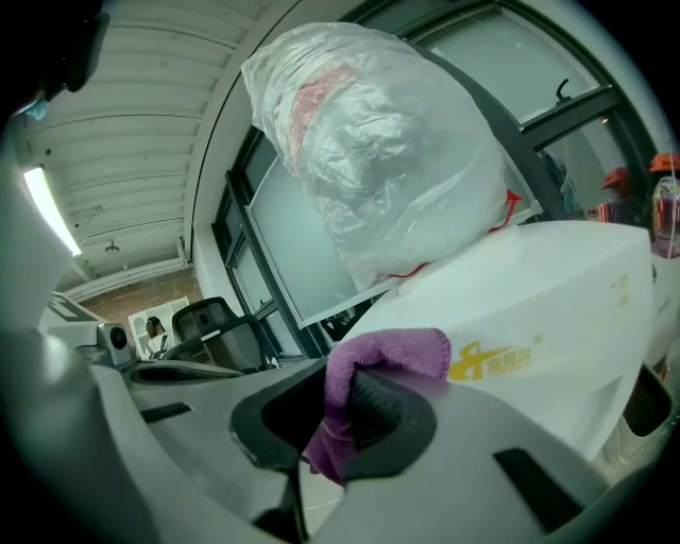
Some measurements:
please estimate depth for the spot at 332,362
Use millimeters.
88
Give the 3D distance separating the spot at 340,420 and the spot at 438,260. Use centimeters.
17.4
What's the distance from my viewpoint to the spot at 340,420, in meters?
0.087
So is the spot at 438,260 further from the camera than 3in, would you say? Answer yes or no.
Yes
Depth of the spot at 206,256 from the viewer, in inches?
68.5
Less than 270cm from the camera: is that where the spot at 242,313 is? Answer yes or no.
Yes
